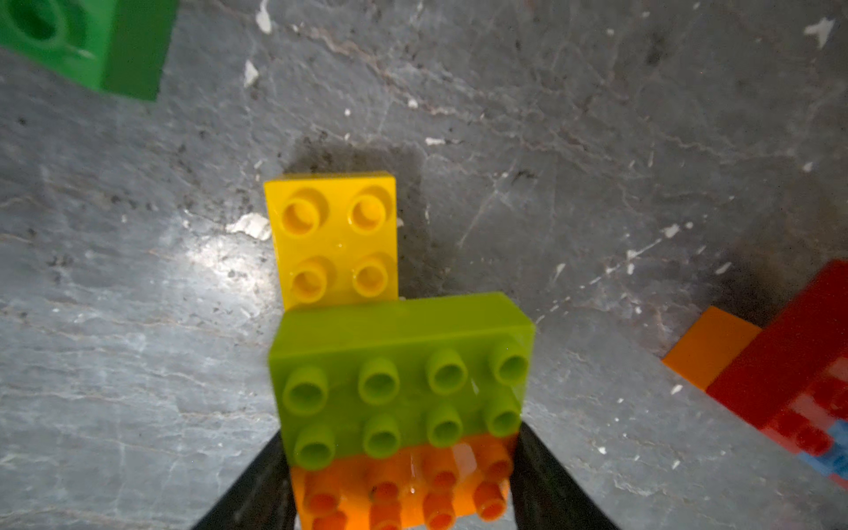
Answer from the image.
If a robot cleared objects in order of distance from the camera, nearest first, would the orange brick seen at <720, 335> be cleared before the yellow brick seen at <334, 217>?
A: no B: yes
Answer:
A
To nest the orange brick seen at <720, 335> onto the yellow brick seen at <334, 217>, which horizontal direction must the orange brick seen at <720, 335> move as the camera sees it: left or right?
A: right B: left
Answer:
B
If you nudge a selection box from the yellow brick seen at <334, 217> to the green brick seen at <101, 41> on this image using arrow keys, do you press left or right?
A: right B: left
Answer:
B
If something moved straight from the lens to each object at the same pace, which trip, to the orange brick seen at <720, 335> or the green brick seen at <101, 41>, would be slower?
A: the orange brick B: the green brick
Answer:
A
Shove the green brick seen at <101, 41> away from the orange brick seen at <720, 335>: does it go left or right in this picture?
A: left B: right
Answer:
A
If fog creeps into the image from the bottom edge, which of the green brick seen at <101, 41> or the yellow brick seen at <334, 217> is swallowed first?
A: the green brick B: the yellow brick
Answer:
B
